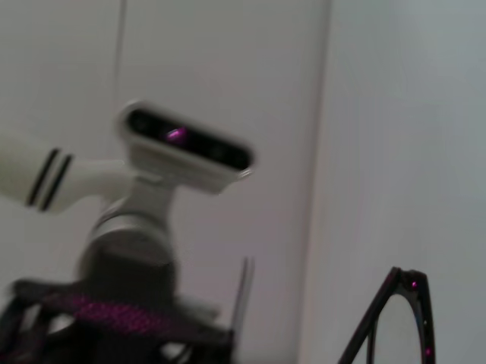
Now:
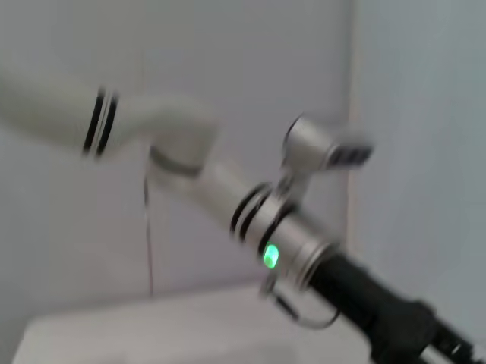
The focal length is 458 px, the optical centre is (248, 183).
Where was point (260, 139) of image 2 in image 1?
[220, 222]
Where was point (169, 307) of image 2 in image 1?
out of view
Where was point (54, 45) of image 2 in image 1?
[27, 97]
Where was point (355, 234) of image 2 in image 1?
[303, 335]
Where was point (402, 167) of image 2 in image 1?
[357, 269]
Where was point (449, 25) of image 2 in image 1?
[412, 140]
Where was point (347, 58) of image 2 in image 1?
[313, 158]
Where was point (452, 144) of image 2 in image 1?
[408, 252]
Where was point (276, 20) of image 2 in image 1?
[251, 112]
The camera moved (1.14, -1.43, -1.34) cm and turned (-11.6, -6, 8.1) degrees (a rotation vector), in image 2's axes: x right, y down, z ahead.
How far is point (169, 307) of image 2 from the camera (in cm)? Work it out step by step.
Same point in image 1: out of view, so can't triangulate
Depth by eye ≈ 73.7 cm
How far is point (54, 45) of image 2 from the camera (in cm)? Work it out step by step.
Same point in image 1: (27, 97)
Lens distortion: small
Without the rotation = (27, 97) rotated by (11.6, 6, -8.1) degrees = (57, 32)
Shift in y = 32 - 45 = -13 px
Pixels from centre = 32 - 183 = -151 px
Depth = (focal length × move down - pixels from centre × move ahead) / shift = (458 × (-1.43) - (-151) × (-1.34)) / (-13) = (-654.94 - 202.34) / (-13) = -857.28 / (-13) = 65.9 cm
